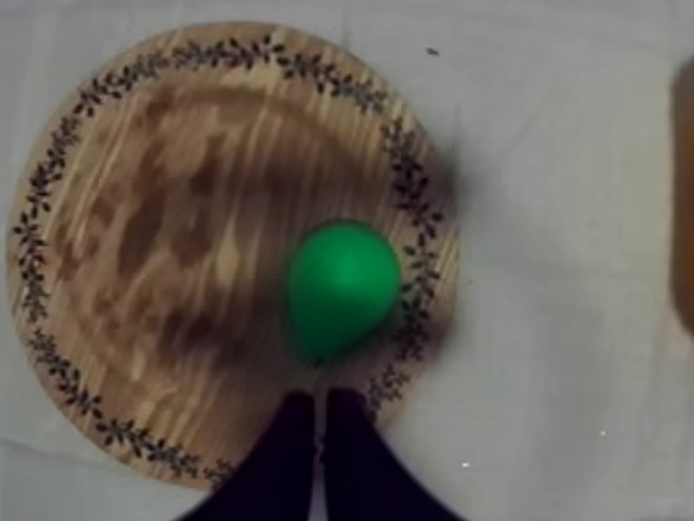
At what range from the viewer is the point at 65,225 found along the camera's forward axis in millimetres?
381

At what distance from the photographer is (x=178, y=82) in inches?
14.89

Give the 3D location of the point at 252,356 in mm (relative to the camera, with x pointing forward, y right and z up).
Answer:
(372, -58, -59)

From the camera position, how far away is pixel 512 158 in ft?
1.222

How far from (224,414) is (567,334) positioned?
22.1cm

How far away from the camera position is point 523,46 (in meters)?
0.376

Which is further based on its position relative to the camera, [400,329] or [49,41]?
[49,41]

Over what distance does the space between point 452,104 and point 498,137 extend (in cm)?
3.6

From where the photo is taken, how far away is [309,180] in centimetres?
37.5

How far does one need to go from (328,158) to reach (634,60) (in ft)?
0.730

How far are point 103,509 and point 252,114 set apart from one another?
0.286 m

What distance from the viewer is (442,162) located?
37.4cm

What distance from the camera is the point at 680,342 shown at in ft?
1.188

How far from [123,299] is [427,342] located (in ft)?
0.639

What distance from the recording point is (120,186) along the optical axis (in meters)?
0.383

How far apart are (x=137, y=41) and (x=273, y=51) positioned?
0.331 ft

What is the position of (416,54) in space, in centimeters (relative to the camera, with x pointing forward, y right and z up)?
(37.9, 4.5, 13.3)

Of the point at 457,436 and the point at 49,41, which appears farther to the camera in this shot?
the point at 49,41

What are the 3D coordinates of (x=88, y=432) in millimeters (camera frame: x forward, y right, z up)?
(371, -172, -114)

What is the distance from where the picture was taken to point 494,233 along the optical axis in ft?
1.216
